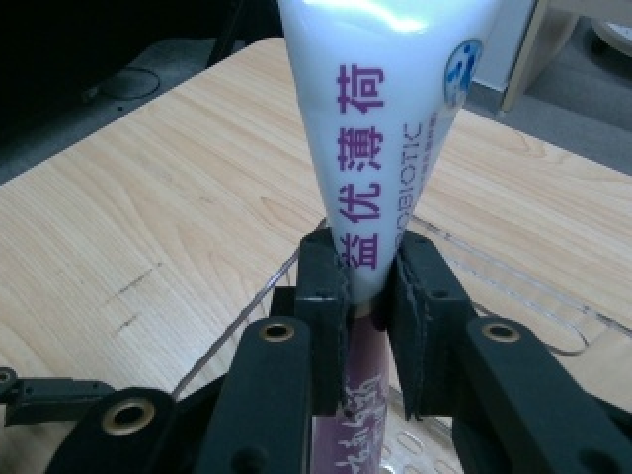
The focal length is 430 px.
Tell me the distance from the viewpoint to the white tube at (372, 129). Report lengths in centimetres. Number only.
Answer:
7.0
I'd like the distance from the camera to pixel (569, 139). Report lengths in centimetres. Number only.
Answer:
124.1
How do pixel (289, 257) and pixel (273, 184) compare, which is closer to the camera?
Answer:
pixel (289, 257)
distance from camera to pixel (301, 204) (centimetres)? Number only.
Answer:
29.5
How far apart, point to point, are the white tube at (372, 129) and pixel (429, 291) (centimetres)? Number only.
Answer:
3.1
Let me check the distance from pixel (113, 93) to pixel (273, 184). Report lengths in centimetres. Number only.
Answer:
140.4
Which of pixel (113, 93) and pixel (429, 291) is at the greater distance from the camera?
Answer:
pixel (113, 93)
What depth does the camera see pixel (166, 366) at (centimetres)? Number only.
Answer:
22.4
